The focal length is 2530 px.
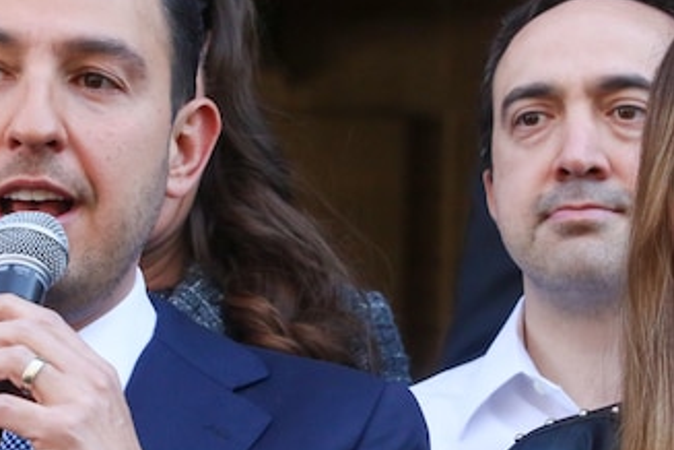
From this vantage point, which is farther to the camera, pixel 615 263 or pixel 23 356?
pixel 615 263

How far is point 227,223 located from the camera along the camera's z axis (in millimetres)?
3713

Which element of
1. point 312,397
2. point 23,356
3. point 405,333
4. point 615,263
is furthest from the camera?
point 405,333

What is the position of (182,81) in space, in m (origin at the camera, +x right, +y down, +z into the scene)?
(-0.18, -0.17, 2.94)

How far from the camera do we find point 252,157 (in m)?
3.77

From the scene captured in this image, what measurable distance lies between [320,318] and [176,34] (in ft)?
2.66

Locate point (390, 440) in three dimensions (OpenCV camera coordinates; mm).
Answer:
(58, 234, 2738)

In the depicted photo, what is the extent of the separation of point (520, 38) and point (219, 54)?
1.72 ft

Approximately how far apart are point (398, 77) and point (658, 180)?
7971 millimetres

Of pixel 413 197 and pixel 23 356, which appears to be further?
pixel 413 197

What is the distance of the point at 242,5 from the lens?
379 cm

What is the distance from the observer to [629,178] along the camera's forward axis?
376 cm

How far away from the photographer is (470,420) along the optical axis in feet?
12.4

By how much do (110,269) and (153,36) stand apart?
294 mm

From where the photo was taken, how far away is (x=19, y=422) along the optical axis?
228cm

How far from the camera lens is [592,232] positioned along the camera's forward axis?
3.69 meters

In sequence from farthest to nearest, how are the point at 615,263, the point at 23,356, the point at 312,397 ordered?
the point at 615,263 > the point at 312,397 > the point at 23,356

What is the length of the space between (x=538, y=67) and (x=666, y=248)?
840mm

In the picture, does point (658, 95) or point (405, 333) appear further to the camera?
point (405, 333)

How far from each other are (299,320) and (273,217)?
18 centimetres

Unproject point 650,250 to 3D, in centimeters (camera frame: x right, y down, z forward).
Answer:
(38, 3, 309)

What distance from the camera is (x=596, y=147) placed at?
3.76 meters

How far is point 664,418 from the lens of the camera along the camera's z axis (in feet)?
9.89
